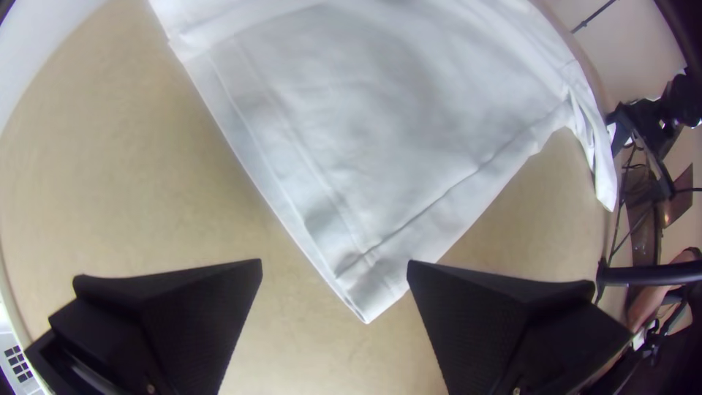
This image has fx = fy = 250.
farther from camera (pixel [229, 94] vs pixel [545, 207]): Pixel [545, 207]
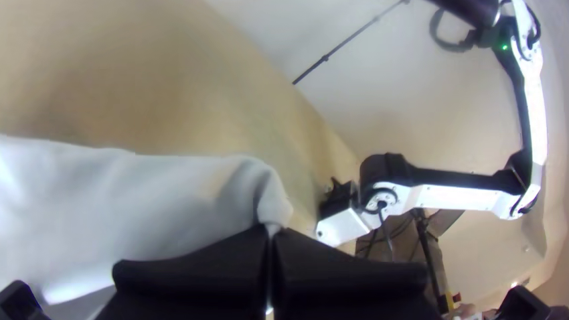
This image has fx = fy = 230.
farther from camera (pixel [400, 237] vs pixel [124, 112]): Pixel [400, 237]
